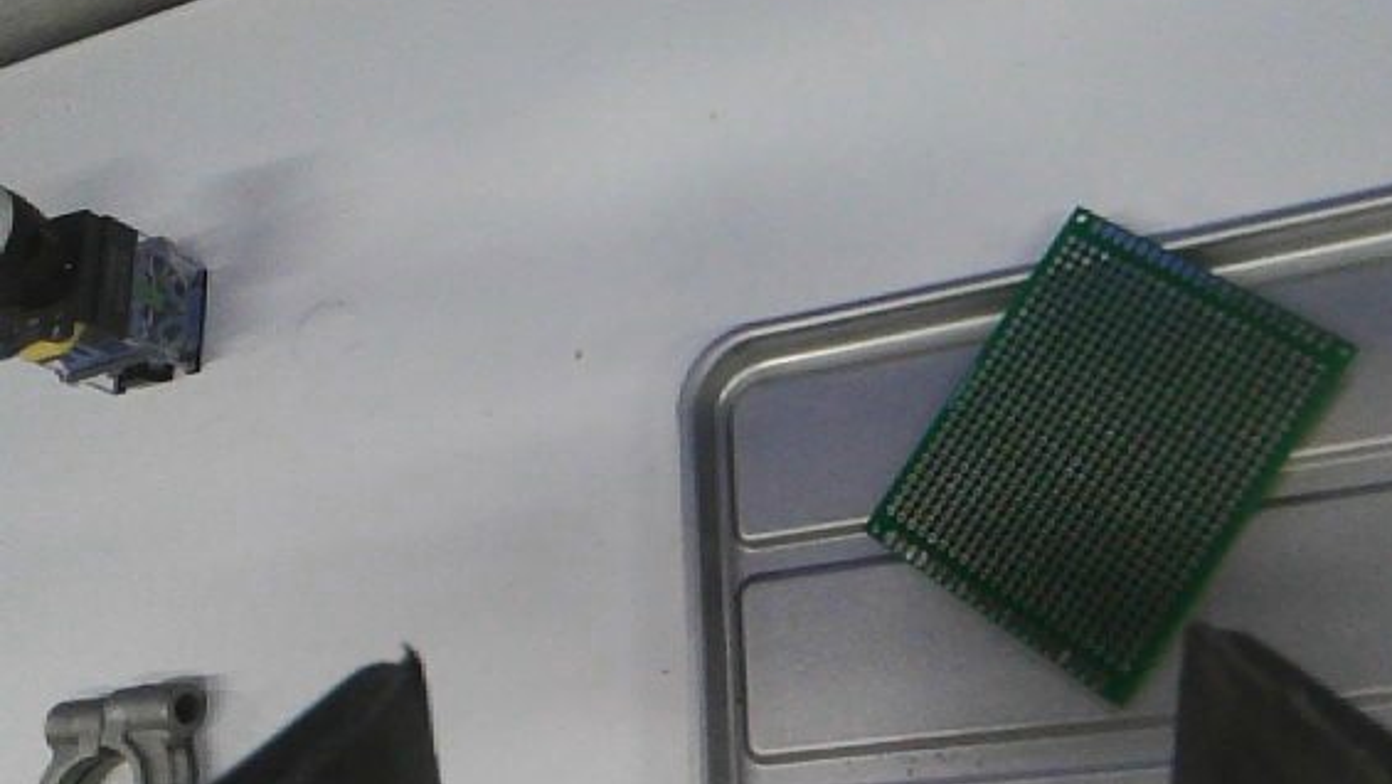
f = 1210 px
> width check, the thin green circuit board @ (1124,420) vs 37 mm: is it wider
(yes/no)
Yes.
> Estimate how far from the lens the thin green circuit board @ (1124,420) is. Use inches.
Along the camera's viewing axis, the thin green circuit board @ (1124,420) is 9.5 in out.
